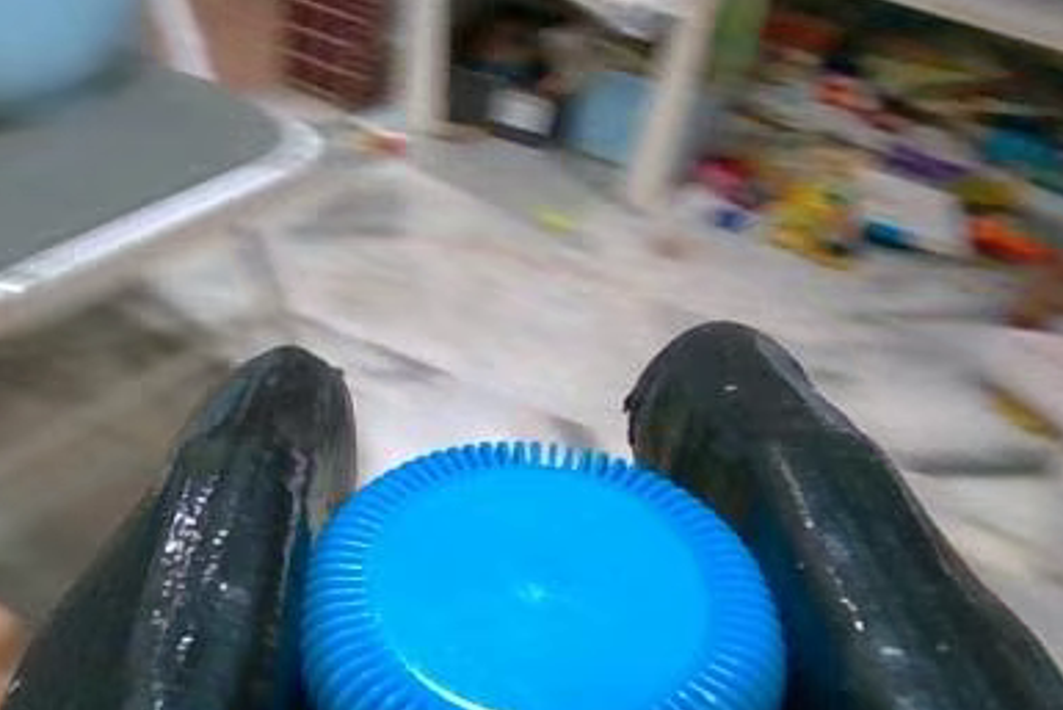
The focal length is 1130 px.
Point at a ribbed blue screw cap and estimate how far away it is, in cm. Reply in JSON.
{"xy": [545, 661], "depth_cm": 6.4}
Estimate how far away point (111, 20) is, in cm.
101.1
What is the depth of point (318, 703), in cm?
6.5
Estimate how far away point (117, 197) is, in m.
0.889
